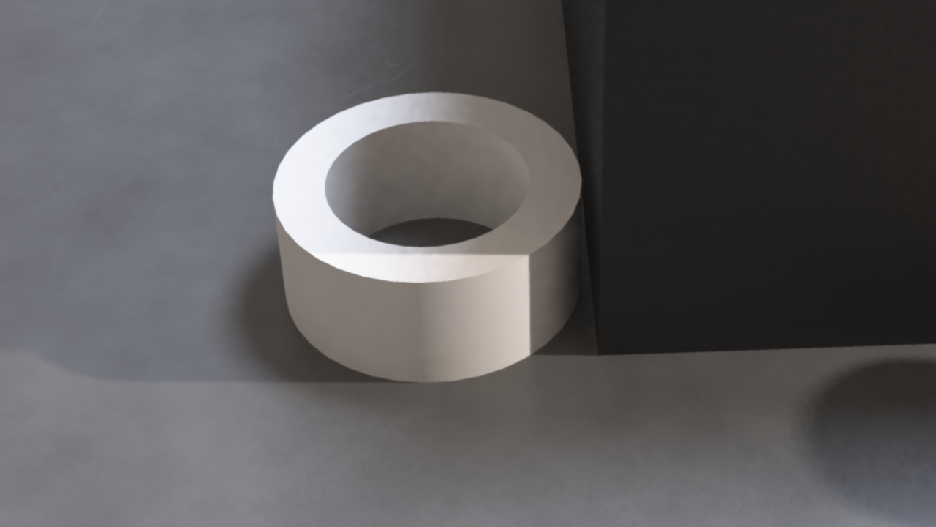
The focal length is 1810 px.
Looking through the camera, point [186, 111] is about 0.79 m away.
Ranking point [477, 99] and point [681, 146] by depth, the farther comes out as point [477, 99].
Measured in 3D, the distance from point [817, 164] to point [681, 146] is 0.05 m.
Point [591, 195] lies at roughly 0.67 m from the camera.
